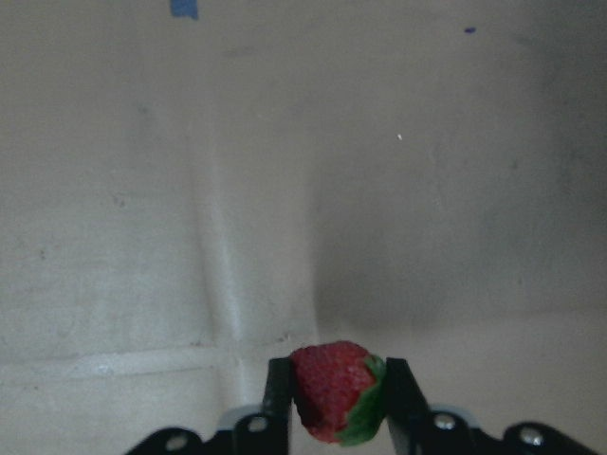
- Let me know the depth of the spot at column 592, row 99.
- 17.5 centimetres.
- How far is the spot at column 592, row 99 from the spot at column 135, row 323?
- 20.7 centimetres.
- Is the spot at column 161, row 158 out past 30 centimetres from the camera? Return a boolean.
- False
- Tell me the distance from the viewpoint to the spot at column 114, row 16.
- 16.8 centimetres.
